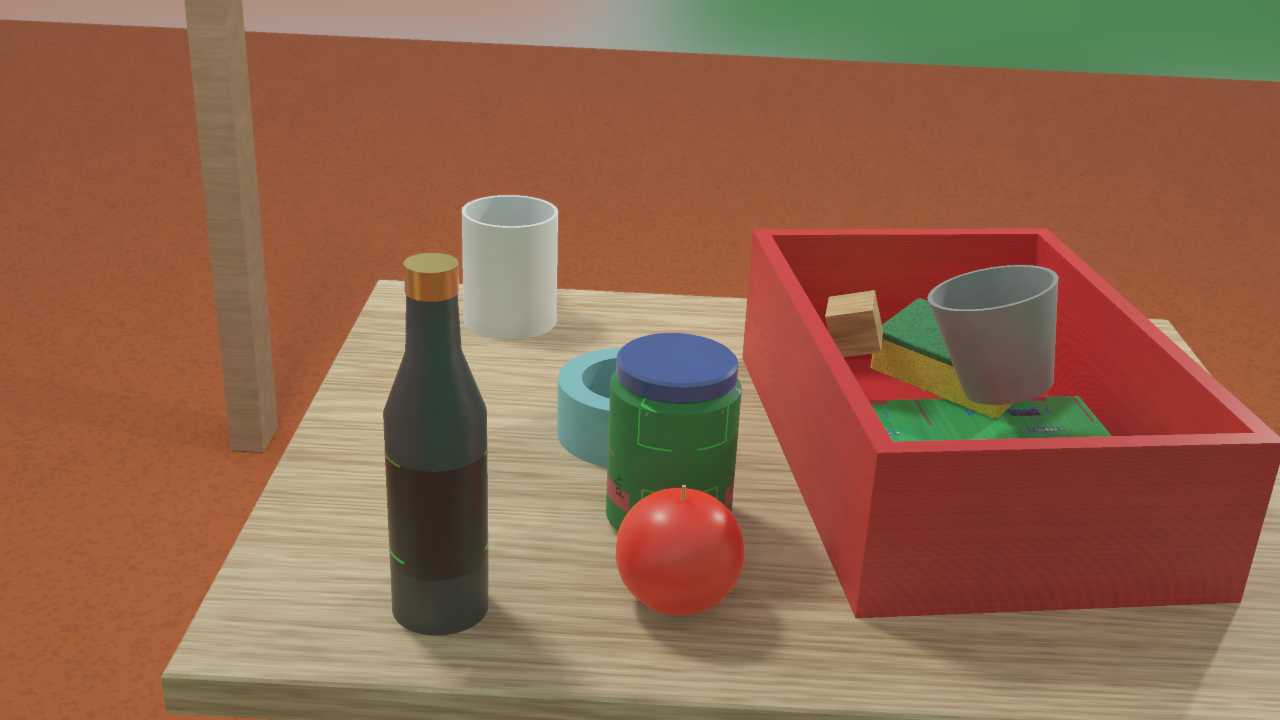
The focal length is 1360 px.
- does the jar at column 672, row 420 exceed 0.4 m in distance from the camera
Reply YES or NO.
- YES
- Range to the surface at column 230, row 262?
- The distance from the camera to the surface at column 230, row 262 comes out to 2.269 m.
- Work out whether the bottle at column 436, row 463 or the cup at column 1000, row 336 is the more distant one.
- In this photo, of the bottle at column 436, row 463 and the cup at column 1000, row 336, the more distant one is the cup.
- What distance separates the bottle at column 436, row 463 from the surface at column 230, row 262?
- The distance from the bottle at column 436, row 463 to the surface at column 230, row 262 is 1.617 m.
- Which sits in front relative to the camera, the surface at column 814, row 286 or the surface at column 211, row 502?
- When the surface at column 814, row 286 and the surface at column 211, row 502 are compared by distance to the camera, the closer is the surface at column 814, row 286.
